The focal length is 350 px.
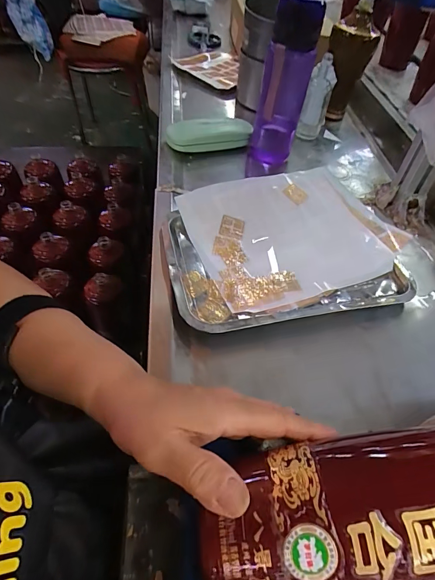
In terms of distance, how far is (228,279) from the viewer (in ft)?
1.425

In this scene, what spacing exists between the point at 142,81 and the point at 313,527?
2108 millimetres

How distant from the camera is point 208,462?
0.188 meters

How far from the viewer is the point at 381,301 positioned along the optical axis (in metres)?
0.408

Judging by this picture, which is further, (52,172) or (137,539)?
(52,172)

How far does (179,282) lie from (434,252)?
39.4 cm

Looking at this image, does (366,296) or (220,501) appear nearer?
(220,501)

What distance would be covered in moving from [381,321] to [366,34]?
1.820ft

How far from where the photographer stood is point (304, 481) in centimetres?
18.3

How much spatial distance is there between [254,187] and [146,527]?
17.00 inches

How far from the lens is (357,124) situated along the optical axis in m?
0.814

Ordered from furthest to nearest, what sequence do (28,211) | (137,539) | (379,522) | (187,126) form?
1. (28,211)
2. (187,126)
3. (137,539)
4. (379,522)

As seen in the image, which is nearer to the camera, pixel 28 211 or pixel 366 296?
pixel 366 296

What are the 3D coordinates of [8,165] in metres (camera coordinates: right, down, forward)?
(-0.532, -0.316, 0.942)

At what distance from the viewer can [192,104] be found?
876 millimetres

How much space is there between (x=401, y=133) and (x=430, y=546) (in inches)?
30.53

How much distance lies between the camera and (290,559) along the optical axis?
166 mm

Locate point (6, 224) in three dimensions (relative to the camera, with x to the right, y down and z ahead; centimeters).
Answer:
(-46.0, -14.3, 80.3)

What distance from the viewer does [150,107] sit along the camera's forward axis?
2079mm

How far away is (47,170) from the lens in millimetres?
907

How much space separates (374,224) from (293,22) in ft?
0.953

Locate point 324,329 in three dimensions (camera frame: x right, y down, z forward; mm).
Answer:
(128, 48, 409)

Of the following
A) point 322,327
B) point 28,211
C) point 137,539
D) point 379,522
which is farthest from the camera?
point 28,211
